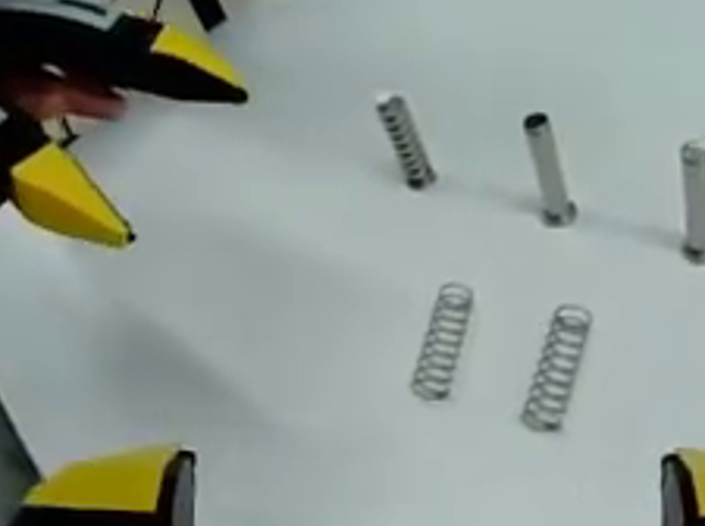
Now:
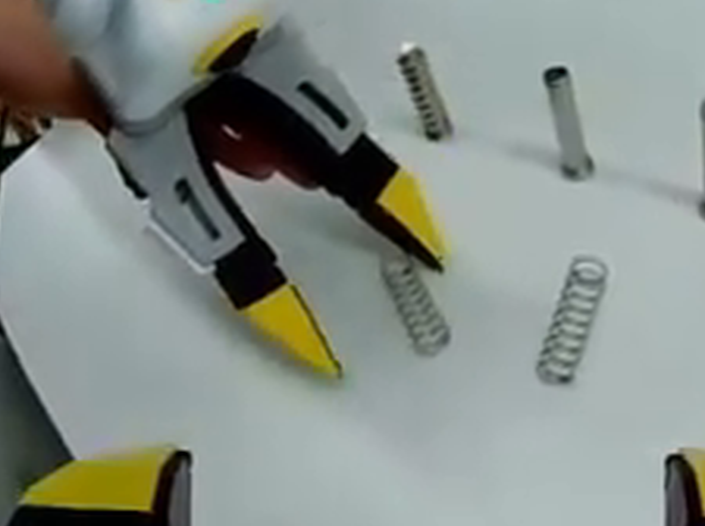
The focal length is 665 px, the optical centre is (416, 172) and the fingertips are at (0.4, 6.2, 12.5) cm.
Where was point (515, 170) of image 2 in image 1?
[498, 217]
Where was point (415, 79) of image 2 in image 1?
[395, 128]
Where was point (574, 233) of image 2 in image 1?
[558, 279]
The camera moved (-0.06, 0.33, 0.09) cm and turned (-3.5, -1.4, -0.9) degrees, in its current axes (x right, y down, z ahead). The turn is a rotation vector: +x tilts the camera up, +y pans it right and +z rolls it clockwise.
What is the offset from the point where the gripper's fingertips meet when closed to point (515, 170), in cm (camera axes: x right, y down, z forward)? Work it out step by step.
Same point in image 1: (498, 217)
Lens distortion: small
With the camera's turn undone = (498, 217) rotated by (3.5, 1.4, 0.9) degrees = (514, 178)
Parallax in y = 178 - 170 = 8 px, too small to triangulate
Estimated depth ~ 33.4 cm
Right of the camera = (x - centre x) * depth / focal length = (515 - 416) * 33.4 / 665 = 5.0 cm
Down from the camera = (y - centre y) * depth / focal length = (170 - 172) * 33.4 / 665 = -0.1 cm
From the fingertips = (right, down, depth) - fingertips = (5.0, -0.1, 33.4) - (0.4, 6.2, 12.5) = (4.6, -6.3, 20.9) cm
Between the fingers? no
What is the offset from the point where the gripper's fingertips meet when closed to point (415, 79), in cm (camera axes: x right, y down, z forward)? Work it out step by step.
Same point in image 1: (395, 128)
Lens distortion: small
With the camera's turn undone = (395, 128) rotated by (3.5, 1.4, 0.9) degrees = (412, 87)
Parallax in y = 87 - 79 = 8 px, too small to triangulate
Estimated depth ~ 34.8 cm
Right of the camera = (x - centre x) * depth / focal length = (415 - 416) * 34.8 / 665 = -0.1 cm
Down from the camera = (y - centre y) * depth / focal length = (79 - 172) * 34.8 / 665 = -4.9 cm
From the fingertips = (right, down, depth) - fingertips = (-0.1, -4.9, 34.8) - (0.4, 6.2, 12.5) = (-0.5, -11.1, 22.3) cm
Between the fingers? no
